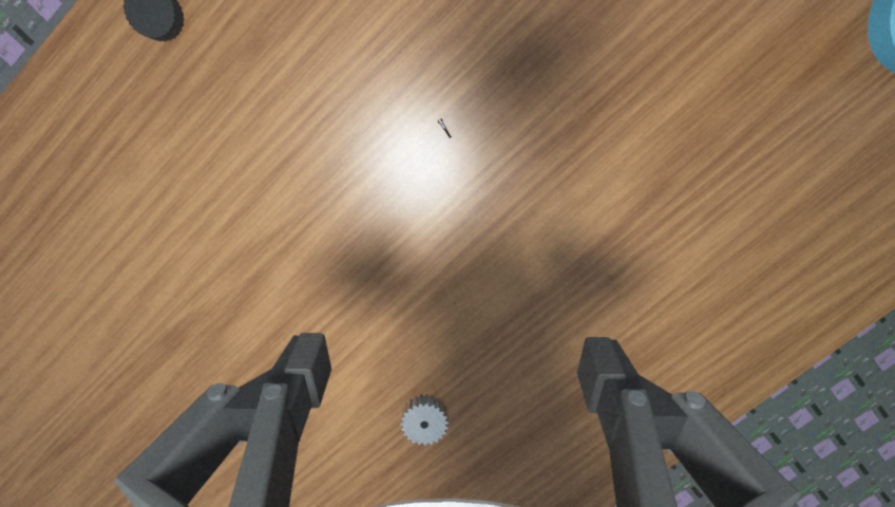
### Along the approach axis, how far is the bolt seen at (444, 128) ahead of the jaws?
24.2 centimeters.

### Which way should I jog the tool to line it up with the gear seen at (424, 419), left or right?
Left.

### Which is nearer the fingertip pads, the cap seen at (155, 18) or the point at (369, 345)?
The point at (369, 345).

